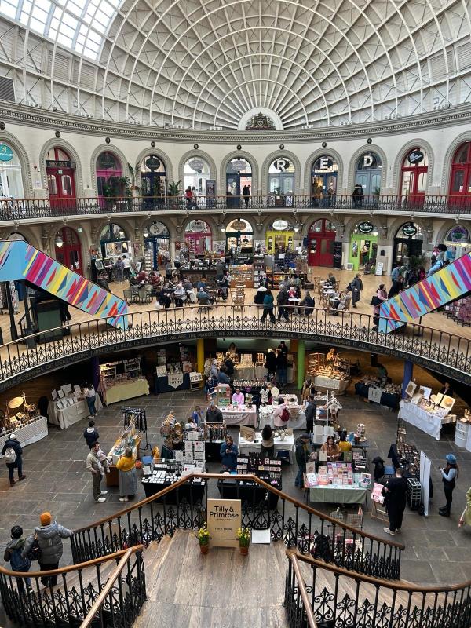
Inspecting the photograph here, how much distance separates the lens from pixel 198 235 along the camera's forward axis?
30.8 m

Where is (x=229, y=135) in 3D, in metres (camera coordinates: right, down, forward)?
(-0.37, -11.33, 29.53)

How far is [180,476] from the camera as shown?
10875mm

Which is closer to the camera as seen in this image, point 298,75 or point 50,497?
point 50,497

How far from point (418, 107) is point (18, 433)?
23604 mm

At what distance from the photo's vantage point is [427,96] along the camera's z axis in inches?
920

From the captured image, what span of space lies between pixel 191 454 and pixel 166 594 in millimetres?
5938

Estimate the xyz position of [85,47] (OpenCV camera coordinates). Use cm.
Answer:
(-744, -1326, 2316)

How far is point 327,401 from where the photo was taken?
15.2m

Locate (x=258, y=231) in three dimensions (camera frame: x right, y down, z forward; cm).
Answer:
(152, -540, 3064)

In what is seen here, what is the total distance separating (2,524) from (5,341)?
7.04 meters

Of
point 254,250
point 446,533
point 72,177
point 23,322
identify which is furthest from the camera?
point 254,250

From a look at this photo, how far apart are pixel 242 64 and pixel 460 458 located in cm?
2559

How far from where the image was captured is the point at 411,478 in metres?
11.4

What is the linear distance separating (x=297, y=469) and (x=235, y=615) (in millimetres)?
7594

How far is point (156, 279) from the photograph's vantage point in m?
22.2

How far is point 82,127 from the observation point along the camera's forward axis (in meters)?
24.1

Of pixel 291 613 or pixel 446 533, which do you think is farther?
pixel 446 533

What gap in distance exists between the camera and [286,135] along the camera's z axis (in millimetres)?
29406

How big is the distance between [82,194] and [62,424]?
14187mm

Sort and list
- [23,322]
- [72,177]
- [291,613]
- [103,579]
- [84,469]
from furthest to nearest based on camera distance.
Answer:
1. [72,177]
2. [23,322]
3. [84,469]
4. [103,579]
5. [291,613]

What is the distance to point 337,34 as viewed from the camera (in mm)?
25516

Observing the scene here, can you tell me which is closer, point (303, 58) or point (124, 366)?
point (124, 366)
